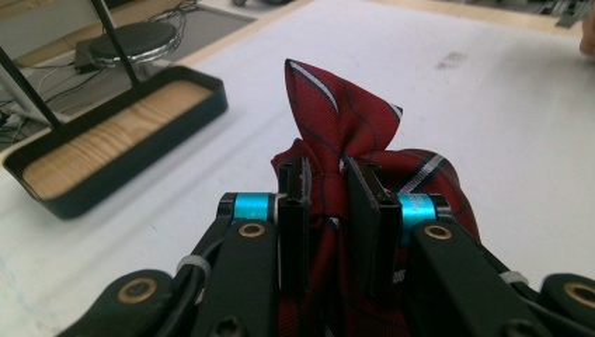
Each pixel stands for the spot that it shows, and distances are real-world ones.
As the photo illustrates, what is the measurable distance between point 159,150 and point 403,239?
0.884ft

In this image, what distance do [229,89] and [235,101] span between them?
0.031 metres

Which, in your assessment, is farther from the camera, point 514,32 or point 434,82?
point 514,32

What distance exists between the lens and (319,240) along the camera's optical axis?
94mm

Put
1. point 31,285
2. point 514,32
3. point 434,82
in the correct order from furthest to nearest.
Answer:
1. point 514,32
2. point 434,82
3. point 31,285

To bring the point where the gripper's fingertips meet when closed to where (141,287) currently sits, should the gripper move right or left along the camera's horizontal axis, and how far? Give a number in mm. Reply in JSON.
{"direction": "left", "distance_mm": 39}

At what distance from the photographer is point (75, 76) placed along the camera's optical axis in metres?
1.876

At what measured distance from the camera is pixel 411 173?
0.123m

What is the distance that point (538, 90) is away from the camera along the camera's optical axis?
0.327 meters

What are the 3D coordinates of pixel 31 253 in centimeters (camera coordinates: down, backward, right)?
(6.6, -23.5, -20.7)

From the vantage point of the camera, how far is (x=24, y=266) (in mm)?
228

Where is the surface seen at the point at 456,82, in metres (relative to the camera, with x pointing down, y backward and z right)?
(-0.100, -0.351, 0.184)

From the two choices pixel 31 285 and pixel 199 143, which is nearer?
pixel 31 285

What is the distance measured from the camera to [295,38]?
46.5 cm

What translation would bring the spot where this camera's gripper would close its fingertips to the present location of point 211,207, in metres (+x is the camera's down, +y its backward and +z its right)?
(0.024, -0.139, -0.081)

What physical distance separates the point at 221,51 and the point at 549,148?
0.416 metres

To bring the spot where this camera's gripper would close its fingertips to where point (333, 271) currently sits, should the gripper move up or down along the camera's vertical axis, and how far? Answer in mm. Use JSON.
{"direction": "down", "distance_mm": 24}

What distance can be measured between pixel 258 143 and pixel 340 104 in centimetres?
17.7

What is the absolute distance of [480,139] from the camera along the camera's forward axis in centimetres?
28.3

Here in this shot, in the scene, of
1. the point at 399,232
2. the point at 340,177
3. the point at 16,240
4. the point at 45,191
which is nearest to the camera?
the point at 399,232

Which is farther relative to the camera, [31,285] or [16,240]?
[16,240]

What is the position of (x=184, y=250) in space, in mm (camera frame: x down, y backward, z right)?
(61, -227, -85)

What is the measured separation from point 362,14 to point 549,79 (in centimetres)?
28.8

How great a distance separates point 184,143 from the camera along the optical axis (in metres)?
0.312

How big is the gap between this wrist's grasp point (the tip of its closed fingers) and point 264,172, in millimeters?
167

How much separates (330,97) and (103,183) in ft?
0.746

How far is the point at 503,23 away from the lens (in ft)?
1.464
